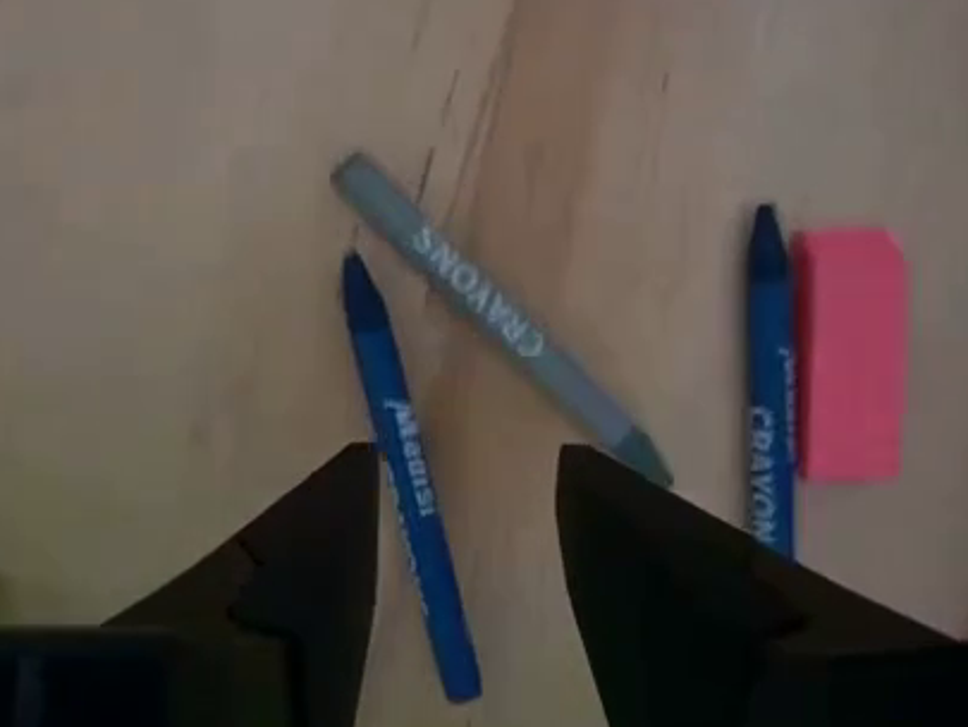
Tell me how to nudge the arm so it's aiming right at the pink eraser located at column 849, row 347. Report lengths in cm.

7.7 cm to the right, 0.4 cm up.

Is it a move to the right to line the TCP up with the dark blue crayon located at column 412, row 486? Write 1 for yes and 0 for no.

0

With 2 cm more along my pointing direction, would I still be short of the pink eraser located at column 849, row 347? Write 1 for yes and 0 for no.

1

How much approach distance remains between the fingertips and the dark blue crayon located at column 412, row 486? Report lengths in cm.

3.2 cm.

